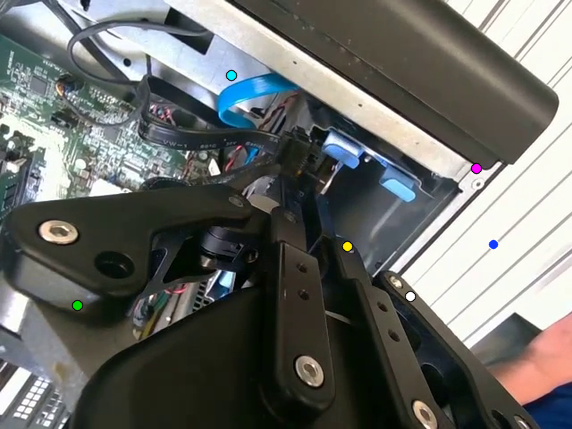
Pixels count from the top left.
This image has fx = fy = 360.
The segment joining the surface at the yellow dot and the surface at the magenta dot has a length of 2.5 in.
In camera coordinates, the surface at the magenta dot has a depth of 5.6 in.
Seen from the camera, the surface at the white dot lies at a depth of 4.6 in.
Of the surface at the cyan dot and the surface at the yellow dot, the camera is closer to the surface at the yellow dot.
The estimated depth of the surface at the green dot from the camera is 2.6 in.
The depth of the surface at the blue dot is 14.3 in.
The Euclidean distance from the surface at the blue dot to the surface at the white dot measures 11.9 in.
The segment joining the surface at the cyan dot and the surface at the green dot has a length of 6.1 in.
